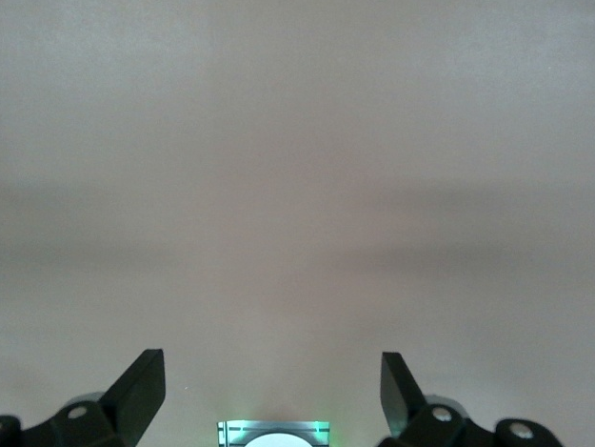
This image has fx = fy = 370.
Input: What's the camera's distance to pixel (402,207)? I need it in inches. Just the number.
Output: 20.1
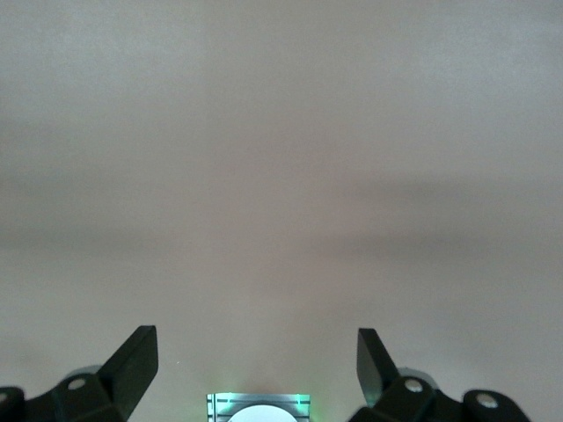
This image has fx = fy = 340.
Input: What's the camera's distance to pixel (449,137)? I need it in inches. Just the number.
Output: 19.3
